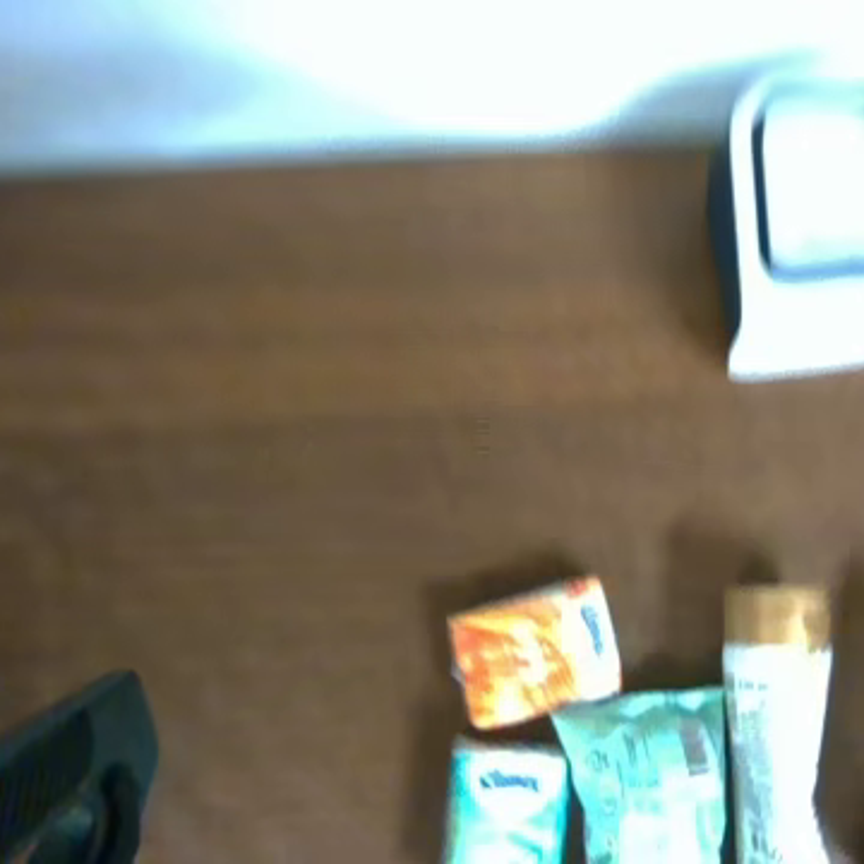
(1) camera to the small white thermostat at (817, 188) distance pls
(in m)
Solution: 0.364
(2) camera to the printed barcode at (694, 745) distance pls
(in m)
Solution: 0.349
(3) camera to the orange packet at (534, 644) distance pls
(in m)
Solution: 0.365
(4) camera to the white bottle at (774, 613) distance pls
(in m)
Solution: 0.351
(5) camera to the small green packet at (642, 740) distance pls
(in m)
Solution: 0.348
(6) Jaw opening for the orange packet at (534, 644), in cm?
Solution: 5.4
